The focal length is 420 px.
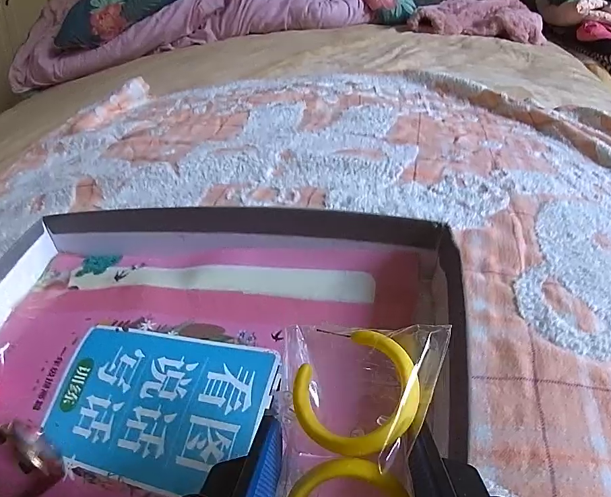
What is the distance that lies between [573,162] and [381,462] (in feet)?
1.372

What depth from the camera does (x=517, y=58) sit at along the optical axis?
33.47 inches

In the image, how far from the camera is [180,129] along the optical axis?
49.9 cm

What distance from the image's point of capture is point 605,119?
0.463 m

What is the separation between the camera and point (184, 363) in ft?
0.657

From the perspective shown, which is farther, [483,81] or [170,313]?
[483,81]

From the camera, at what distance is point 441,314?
196 mm

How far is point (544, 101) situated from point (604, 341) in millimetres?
517

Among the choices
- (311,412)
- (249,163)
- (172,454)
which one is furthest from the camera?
(249,163)

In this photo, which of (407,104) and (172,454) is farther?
(407,104)

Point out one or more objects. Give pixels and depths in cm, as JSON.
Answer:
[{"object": "shallow box", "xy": [445, 289], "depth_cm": 20.1}, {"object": "pink book", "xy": [159, 404], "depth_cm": 18.2}]

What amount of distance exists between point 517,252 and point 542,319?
64 mm

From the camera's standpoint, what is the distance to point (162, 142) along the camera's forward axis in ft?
1.538

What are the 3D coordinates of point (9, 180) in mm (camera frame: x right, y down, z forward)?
(-440, -124, 498)

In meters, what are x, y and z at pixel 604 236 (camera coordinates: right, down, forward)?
(0.234, -0.021, 0.267)

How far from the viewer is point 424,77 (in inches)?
22.74

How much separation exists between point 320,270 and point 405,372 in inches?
5.76

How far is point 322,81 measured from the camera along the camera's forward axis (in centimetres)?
60.0
